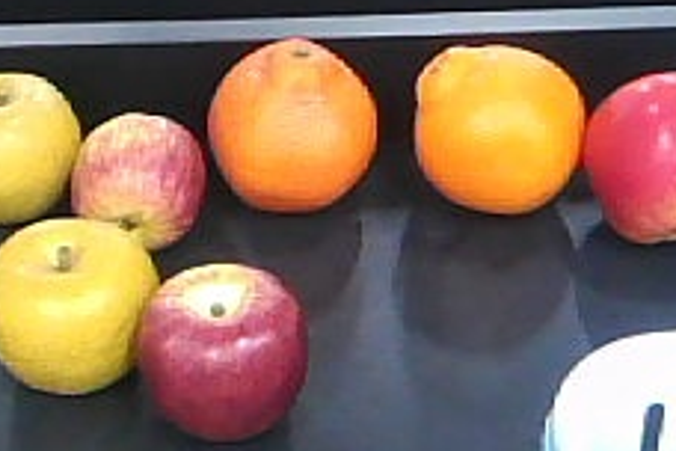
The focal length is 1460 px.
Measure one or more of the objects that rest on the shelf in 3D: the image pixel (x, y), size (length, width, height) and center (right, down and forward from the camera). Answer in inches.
red apple: [223, 348], [2.8, 2.4, 2.6], [-2.0, 2.6, 26.5] in

